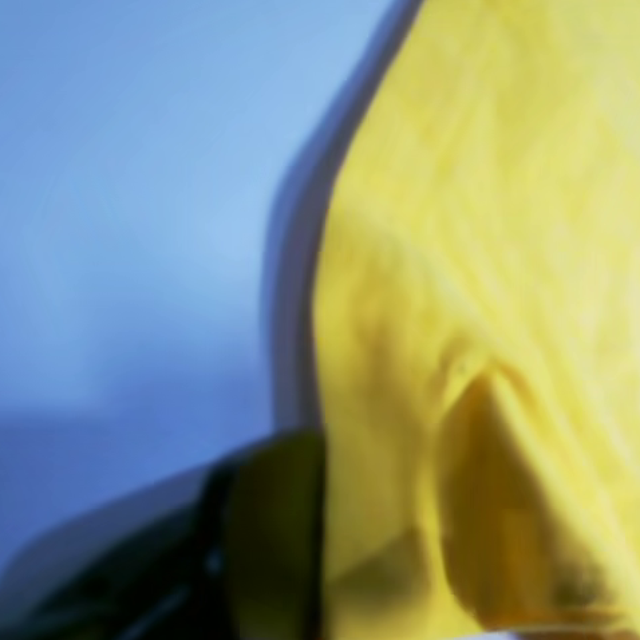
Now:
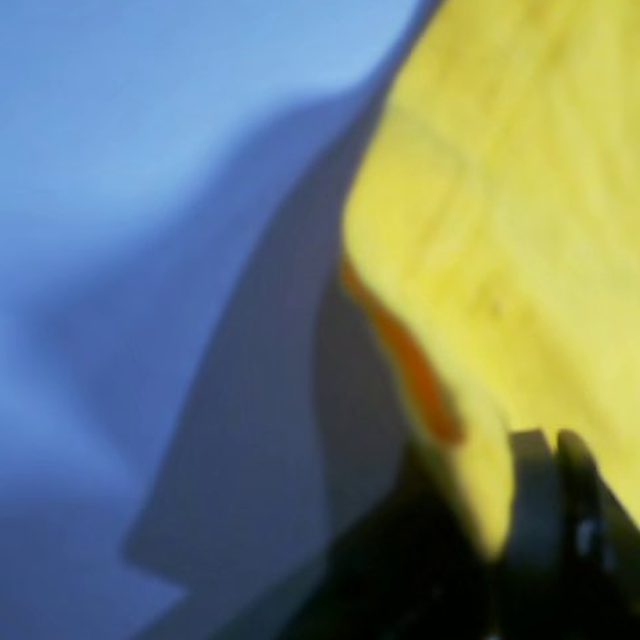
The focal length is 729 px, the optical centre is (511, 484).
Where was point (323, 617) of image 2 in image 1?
on the gripper
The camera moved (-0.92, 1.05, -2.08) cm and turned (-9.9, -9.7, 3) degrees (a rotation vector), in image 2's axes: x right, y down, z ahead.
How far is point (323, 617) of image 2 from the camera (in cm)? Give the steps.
Same point in image 1: it moves with the camera, so can't triangulate
Depth: about 7.7 cm
